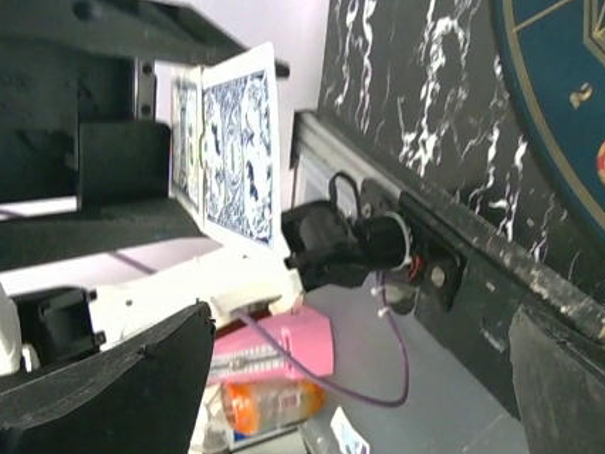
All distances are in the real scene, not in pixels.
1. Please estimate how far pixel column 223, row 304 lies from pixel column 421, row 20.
About 0.342 m apart.
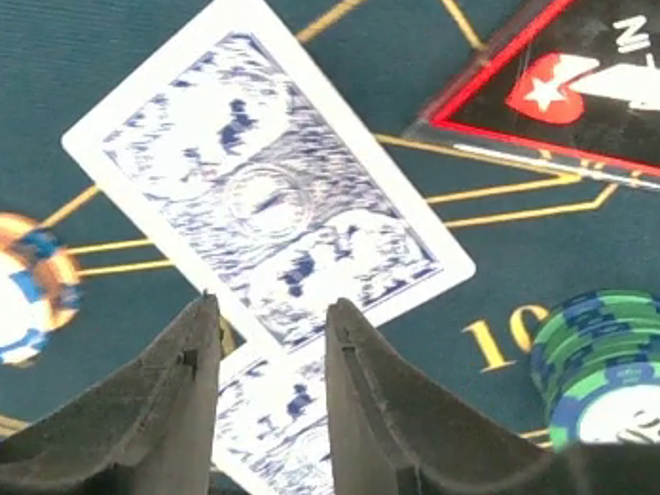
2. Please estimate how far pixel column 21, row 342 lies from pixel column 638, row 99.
About 0.164 m apart.
